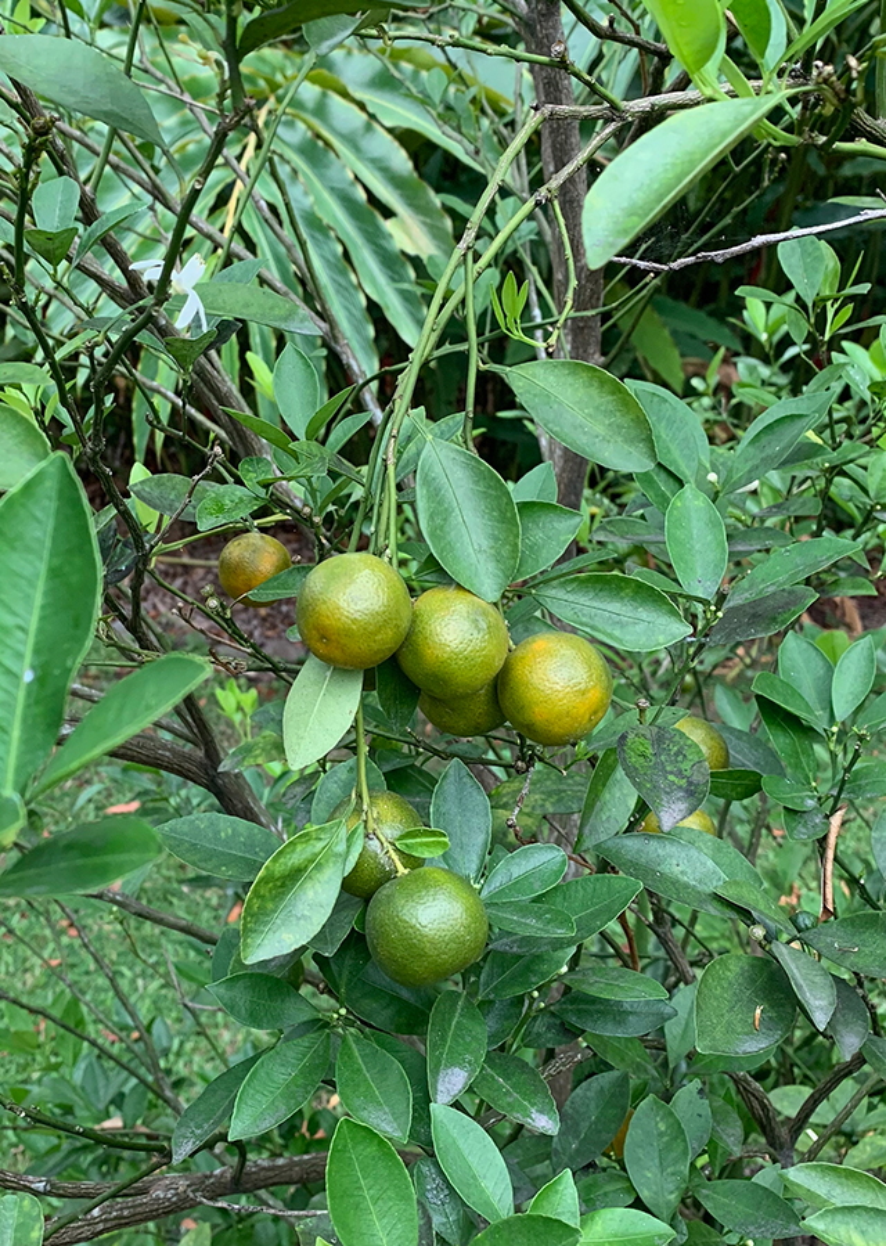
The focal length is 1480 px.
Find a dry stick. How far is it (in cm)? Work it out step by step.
Position in the image: (829, 864)
Opposite edges: (823, 921), (841, 805)
Size in the image = √((841 − 823)² + (921 − 805)²) = 117 px
Real size ≈ 4.4 cm
Depth = focal length × real size ÷ size in the image = 1480 × 4.4 ÷ 117 = 55.7 cm
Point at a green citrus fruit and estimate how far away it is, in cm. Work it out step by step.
Position in the image: (425, 926)
Opposite edges: (371, 951), (481, 900)
Size in the image = √((481 − 371)² + (951 − 900)²) = 121 px
Real size ≈ 3.8 cm
Depth = focal length × real size ÷ size in the image = 1480 × 3.8 ÷ 121 = 46.5 cm
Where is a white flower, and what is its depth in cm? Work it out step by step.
Position in the image: (182, 287)
Opposite edges: (159, 260), (205, 331)
Size in the image = √((205 − 159)² + (331 − 260)²) = 85 px
Real size ≈ 3.5 cm
Depth = focal length × real size ÷ size in the image = 1480 × 3.5 ÷ 85 = 60.9 cm
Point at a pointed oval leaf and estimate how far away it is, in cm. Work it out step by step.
Position in the image: (663, 170)
Opposite edges: (586, 237), (782, 96)
Size in the image = √((782 − 586)² + (237 − 96)²) = 241 px
Real size ≈ 6.1 cm
Depth = focal length × real size ÷ size in the image = 1480 × 6.1 ÷ 241 = 37.5 cm
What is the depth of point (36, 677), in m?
0.35
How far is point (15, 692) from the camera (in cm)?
34.7
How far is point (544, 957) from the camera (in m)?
0.52
